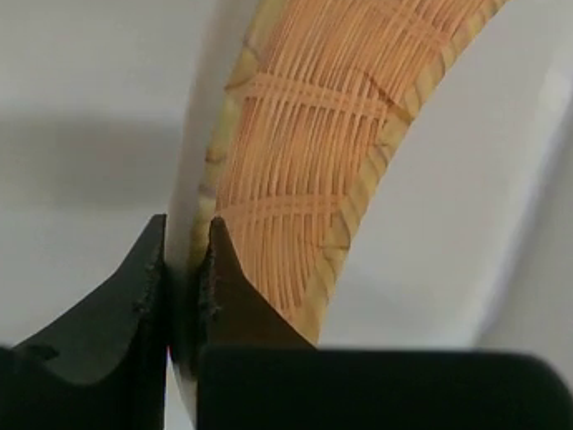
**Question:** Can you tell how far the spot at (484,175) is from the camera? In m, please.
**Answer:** 0.578m

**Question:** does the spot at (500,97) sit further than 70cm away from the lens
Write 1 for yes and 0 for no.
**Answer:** 0

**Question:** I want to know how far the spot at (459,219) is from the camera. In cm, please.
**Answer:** 57.9cm

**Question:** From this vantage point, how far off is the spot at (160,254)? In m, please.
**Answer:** 0.116m

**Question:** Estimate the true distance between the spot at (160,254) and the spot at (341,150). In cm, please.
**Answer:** 9.6cm

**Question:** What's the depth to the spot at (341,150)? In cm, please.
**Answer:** 20.0cm

